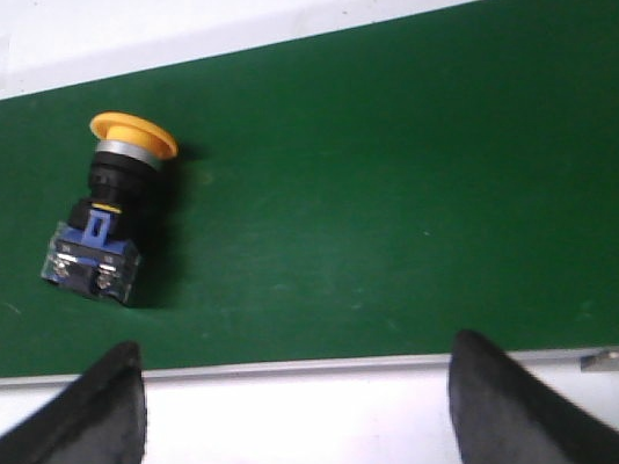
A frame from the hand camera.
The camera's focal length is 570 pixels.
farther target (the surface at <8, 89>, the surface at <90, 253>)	the surface at <8, 89>
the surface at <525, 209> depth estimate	22 cm
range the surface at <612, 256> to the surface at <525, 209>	3 cm
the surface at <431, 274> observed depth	23 cm
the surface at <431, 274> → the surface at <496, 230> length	3 cm
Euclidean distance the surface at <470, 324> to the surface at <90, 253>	15 cm
